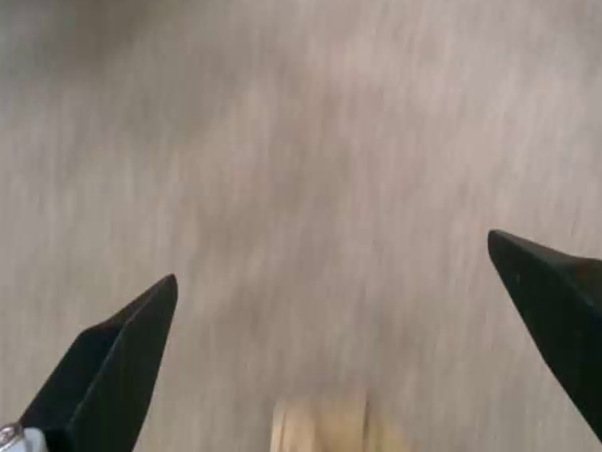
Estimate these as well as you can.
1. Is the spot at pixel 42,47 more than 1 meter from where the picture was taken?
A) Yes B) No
B
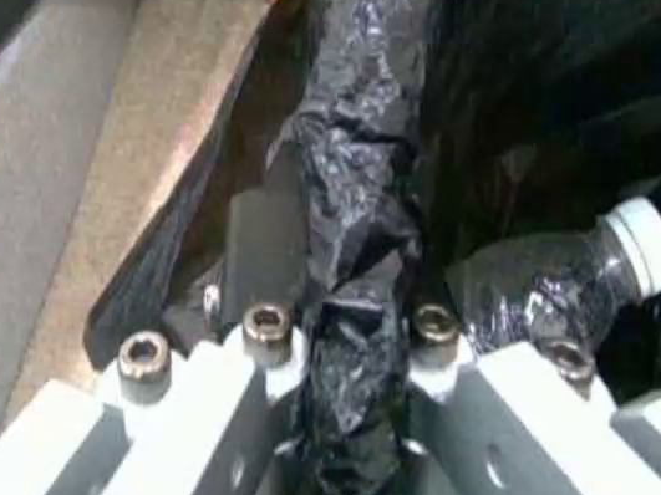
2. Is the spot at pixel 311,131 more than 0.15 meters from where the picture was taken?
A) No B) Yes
A
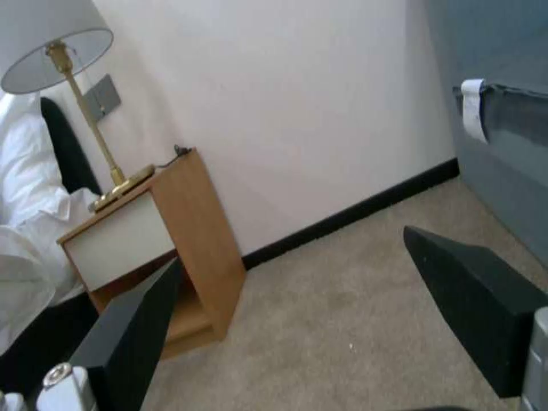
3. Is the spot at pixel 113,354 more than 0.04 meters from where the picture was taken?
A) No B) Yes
B
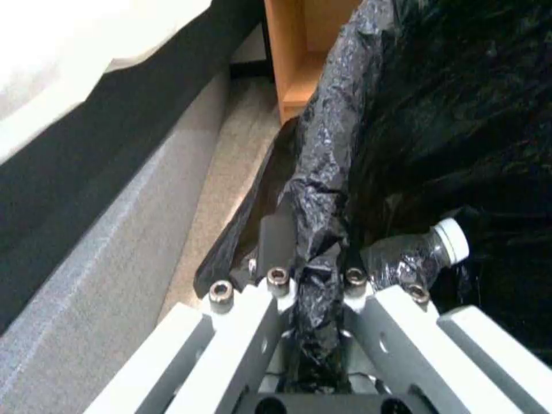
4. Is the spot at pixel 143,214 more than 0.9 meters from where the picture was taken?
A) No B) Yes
A
